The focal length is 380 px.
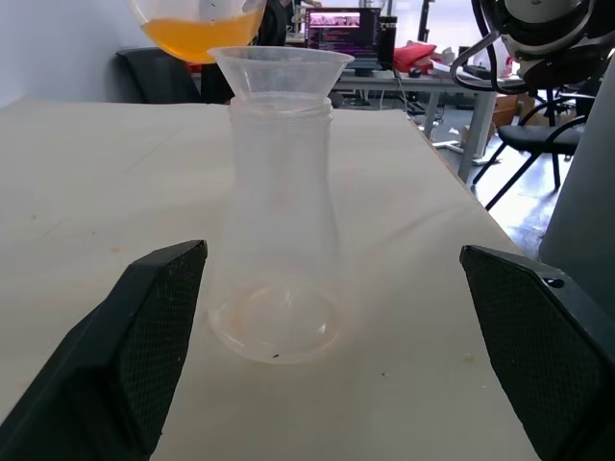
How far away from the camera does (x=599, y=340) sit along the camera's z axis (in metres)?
0.06

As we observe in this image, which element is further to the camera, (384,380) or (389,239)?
(389,239)

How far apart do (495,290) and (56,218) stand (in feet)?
1.23

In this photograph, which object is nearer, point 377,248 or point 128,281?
point 128,281

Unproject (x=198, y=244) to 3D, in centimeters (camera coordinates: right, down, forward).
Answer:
(-2.9, 0.3, 10.0)

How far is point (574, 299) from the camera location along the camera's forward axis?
2.70 inches

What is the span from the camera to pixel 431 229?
1.148ft

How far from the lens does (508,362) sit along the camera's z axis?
81 mm

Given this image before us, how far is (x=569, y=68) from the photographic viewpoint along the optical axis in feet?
1.02

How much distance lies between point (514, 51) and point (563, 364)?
1.102 feet

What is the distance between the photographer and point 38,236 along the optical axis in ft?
1.04

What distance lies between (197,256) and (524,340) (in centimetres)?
7.7

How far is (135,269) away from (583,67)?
1.243 ft

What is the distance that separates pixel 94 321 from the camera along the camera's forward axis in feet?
0.20

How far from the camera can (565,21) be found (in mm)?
284

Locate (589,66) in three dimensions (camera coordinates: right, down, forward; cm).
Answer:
(23.2, -13.7, 30.7)

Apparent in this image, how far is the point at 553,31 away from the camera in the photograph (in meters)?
0.29

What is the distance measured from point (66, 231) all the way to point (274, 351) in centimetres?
23.1

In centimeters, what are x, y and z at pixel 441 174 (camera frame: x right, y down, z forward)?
(17.0, -7.4, 47.9)

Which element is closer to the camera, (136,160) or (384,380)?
(384,380)

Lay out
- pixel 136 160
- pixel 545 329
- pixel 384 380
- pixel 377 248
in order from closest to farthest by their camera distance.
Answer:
pixel 545 329, pixel 384 380, pixel 377 248, pixel 136 160

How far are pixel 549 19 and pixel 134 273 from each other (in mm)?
349

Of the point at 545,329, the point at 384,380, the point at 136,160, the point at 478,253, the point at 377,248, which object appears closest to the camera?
the point at 545,329
